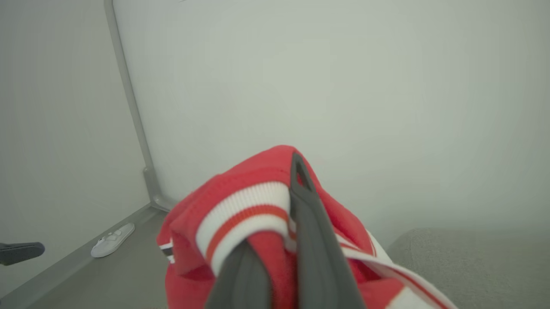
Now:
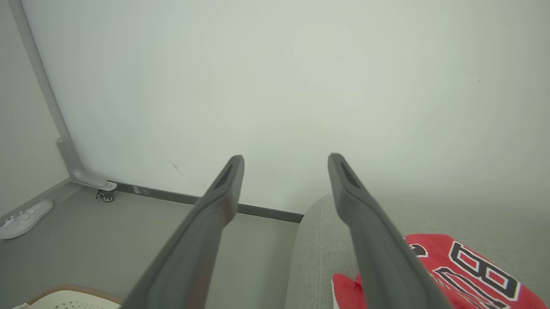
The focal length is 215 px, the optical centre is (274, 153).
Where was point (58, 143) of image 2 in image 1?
[144, 172]
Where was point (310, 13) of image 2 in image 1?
[381, 43]
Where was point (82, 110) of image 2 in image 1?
[165, 143]
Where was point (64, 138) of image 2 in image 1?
[148, 167]
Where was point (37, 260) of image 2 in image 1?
[120, 279]
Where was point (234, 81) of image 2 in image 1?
[302, 113]
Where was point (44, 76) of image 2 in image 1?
[137, 116]
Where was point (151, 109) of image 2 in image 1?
[224, 141]
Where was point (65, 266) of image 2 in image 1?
[144, 287]
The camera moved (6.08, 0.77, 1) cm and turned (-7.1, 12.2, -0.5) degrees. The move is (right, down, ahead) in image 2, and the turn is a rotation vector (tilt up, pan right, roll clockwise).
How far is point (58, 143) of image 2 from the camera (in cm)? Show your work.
Same point in image 1: (144, 172)
Lens distortion: too large to triangulate
Depth ≈ 76.0 cm
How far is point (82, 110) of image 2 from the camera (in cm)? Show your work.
Same point in image 1: (165, 143)
Lens distortion: too large to triangulate
Depth ≈ 72.6 cm
